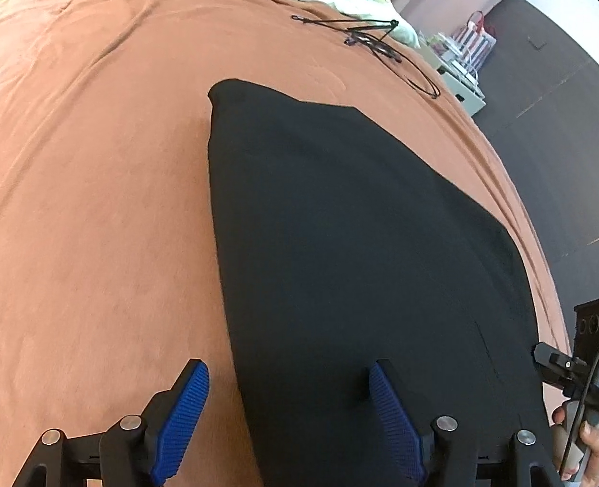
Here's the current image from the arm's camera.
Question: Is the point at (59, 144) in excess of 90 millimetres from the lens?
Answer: yes

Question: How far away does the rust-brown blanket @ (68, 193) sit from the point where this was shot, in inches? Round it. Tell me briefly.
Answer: Looking through the camera, the rust-brown blanket @ (68, 193) is about 5 inches away.

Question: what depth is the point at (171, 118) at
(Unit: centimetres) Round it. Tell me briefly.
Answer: The z-distance from the camera to the point at (171, 118) is 18 centimetres.

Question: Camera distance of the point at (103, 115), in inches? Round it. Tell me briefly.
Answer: The depth of the point at (103, 115) is 6 inches.

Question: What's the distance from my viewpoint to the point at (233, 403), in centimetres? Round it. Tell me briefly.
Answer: The z-distance from the camera to the point at (233, 403) is 11 centimetres.

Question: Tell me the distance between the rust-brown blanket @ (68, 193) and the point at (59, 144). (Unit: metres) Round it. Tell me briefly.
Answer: From the rust-brown blanket @ (68, 193) to the point at (59, 144) it is 0.05 metres.

